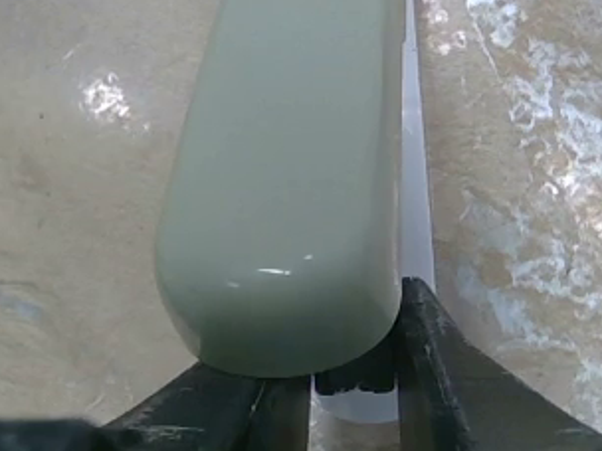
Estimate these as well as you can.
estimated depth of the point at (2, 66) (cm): 20
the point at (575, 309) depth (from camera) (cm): 16
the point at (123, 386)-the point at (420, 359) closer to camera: point at (420, 359)
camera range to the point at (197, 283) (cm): 9
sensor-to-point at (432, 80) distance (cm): 17
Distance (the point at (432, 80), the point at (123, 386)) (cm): 10
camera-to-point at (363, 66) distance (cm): 11
